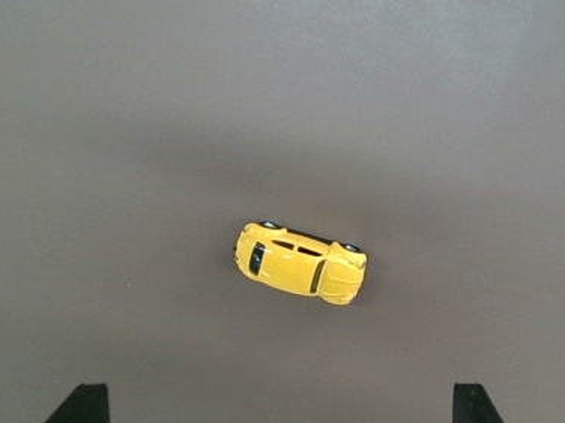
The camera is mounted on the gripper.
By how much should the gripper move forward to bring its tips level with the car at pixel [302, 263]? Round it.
0.29 metres in the pointing direction.

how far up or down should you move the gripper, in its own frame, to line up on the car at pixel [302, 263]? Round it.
Shift 0.03 metres down.

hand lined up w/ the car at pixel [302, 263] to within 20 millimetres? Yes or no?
no

